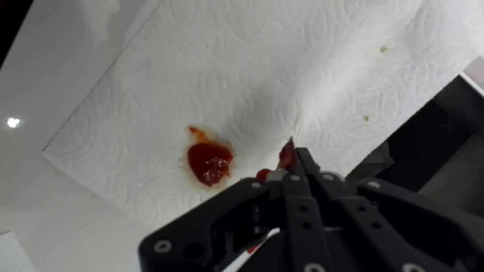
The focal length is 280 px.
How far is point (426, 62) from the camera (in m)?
0.19
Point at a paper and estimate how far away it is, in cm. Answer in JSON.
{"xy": [272, 57], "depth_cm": 19.0}
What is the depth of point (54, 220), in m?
0.22
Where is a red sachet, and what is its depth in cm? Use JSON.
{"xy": [287, 155], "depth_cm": 15.4}
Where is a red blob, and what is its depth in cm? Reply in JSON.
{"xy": [209, 164], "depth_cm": 20.7}
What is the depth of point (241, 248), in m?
0.12
